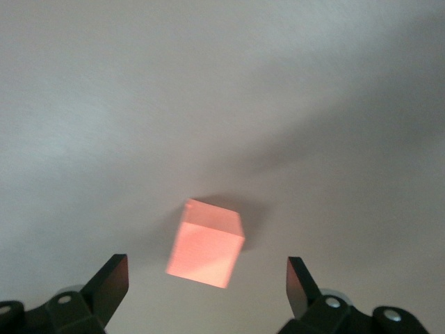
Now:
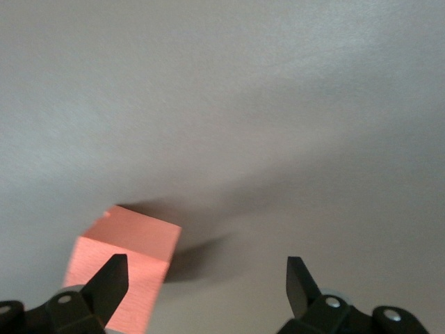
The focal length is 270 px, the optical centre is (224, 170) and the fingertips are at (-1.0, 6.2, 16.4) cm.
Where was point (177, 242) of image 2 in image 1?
[241, 222]
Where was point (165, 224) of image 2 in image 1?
[228, 210]
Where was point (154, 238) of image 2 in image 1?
[225, 220]
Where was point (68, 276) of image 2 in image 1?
[174, 249]
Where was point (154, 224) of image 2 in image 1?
[222, 211]
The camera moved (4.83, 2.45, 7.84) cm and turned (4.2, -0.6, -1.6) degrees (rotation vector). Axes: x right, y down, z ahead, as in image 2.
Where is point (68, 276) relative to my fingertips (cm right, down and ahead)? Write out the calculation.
In image 1: (174, 249)
Lens distortion: small
Without the rotation = (174, 249) rotated by (-4.2, 0.6, 1.6) degrees = (173, 269)
Shift in x = 173 - 68 = 105 px
Pixels from centre = 173 - 224 = -51 px
Depth = (focal length * move right - pixels from centre * move ahead) / shift = (270 * 4.83 - (-51) * 7.84) / 105 = (1304.1 - (-399.84)) / 105 = 1703.94 / 105 = 16.2 cm
Right of the camera ~ -9.5 cm
Down from the camera ~ 6.5 cm
Offset = (right, down, depth) - fingertips = (-9.5, 6.5, 16.2) - (-1.0, 6.2, 16.4) = (-8.5, 0.3, -0.2) cm
Is that point where the fingertips would close? no
